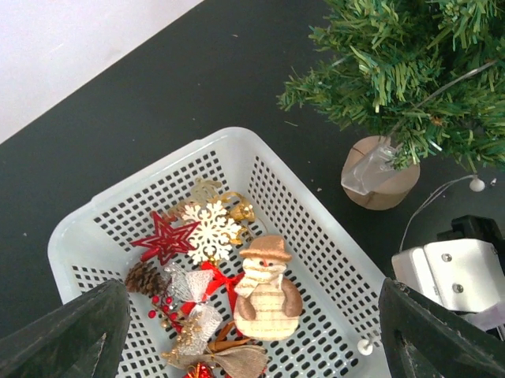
According to the wrist camera, the snowman at (269, 306) sits relative to the claw's center line at 8.2 inches down.
For the fingers to line up with the cream snowflake at (211, 236), the hand should shift 2.4 inches left.
Between the basket at (337, 279) and the shiny red star at (169, 240), my fingertips are closest to the basket.
The off-center distance of the bumpy pine cone at (144, 279) from the gripper centerline is 5.3 inches left.
